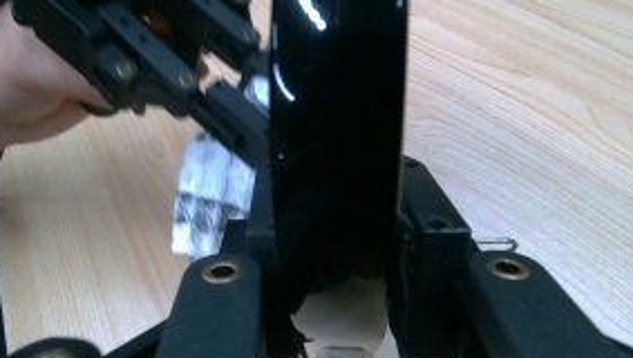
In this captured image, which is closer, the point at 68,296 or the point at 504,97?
the point at 68,296

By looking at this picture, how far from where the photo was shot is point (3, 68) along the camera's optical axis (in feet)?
0.680

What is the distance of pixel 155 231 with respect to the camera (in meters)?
0.301

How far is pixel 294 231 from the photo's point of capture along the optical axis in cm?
7.0

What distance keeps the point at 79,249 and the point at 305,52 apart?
294 mm

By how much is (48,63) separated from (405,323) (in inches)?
7.44

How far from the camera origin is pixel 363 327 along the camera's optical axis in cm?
8.0

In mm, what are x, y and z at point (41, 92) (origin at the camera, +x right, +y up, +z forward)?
(-125, 39, 213)

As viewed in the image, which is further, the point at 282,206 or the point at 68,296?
the point at 68,296

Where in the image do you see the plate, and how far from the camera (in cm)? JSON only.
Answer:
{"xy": [338, 79], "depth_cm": 6.1}

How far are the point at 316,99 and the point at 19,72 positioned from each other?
0.197 metres

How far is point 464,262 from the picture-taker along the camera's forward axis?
75 millimetres

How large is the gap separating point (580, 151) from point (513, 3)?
15.7cm

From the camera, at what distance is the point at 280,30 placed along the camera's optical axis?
2.37 inches

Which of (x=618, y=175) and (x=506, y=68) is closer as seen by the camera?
(x=618, y=175)

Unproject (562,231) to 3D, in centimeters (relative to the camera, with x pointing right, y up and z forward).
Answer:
(12.1, -2.6, 24.6)

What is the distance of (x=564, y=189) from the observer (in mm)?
261

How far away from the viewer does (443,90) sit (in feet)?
1.077
